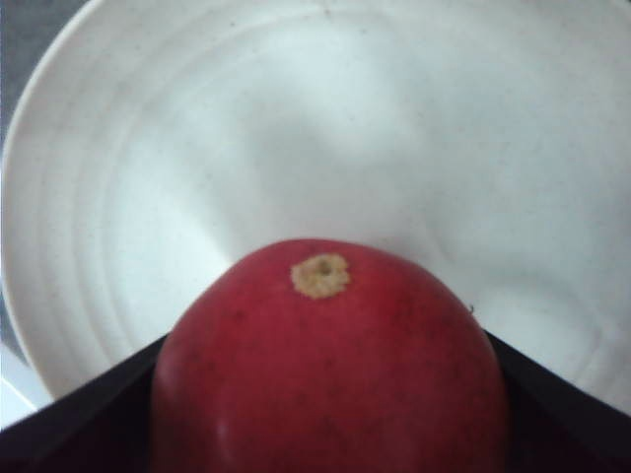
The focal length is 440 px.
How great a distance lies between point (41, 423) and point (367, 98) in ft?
0.34

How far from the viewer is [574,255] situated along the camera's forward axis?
13.4 centimetres

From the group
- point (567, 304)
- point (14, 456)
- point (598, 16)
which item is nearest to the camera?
point (14, 456)

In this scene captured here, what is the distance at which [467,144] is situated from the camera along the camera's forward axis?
127 mm

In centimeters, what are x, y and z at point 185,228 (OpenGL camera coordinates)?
(-4.6, 0.2, -14.8)

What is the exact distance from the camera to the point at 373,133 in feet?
0.43

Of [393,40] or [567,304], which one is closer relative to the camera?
[393,40]

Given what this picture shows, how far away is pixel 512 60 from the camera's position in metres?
0.12

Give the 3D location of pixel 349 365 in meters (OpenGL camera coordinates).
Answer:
(0.004, -0.021, -0.073)

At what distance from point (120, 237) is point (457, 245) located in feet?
0.35

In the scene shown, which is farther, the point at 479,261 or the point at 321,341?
the point at 479,261

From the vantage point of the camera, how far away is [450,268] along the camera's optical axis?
142mm

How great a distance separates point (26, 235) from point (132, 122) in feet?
0.16

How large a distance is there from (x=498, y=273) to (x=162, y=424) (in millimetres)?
105

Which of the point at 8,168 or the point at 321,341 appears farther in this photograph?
the point at 8,168

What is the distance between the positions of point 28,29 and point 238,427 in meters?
0.14

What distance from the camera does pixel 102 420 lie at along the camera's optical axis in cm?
7.4

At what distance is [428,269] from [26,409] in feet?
0.60

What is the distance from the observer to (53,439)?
6.3 cm

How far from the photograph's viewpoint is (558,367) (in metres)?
0.14

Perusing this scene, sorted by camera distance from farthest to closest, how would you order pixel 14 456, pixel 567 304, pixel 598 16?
pixel 567 304, pixel 598 16, pixel 14 456

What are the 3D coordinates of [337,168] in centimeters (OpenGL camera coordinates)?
(0.4, 2.0, -13.5)

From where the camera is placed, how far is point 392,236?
13.9cm
